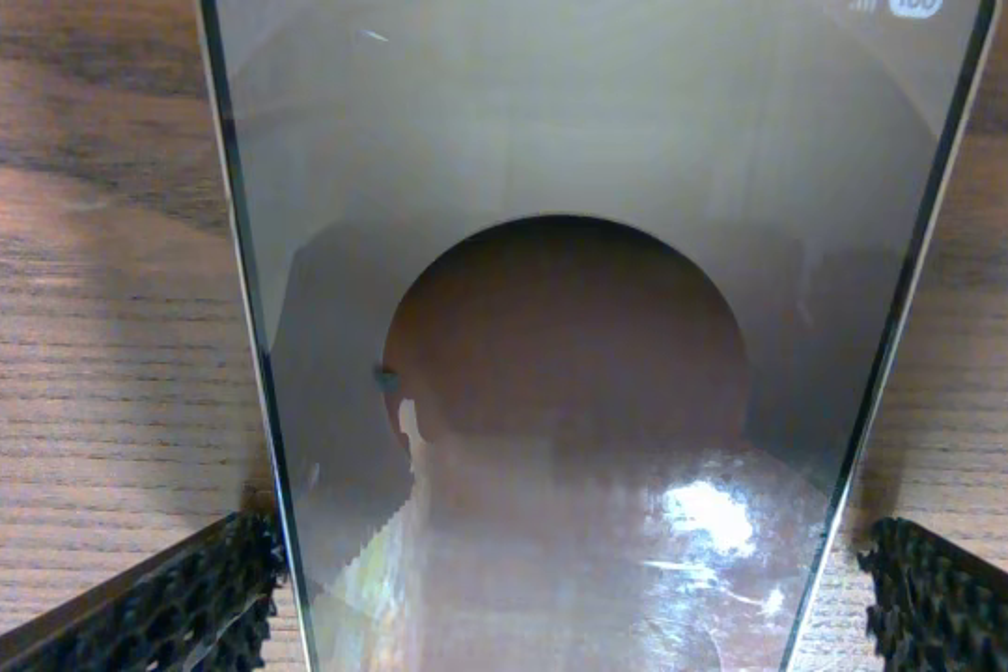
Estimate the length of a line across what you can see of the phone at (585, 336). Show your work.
True size ~ 8.5 cm
Endpoints: (251, 336), (898, 336)
Size in pixels = 898 - 251 = 647 px
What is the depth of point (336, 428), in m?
0.08
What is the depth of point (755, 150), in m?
0.07
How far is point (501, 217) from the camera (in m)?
0.07
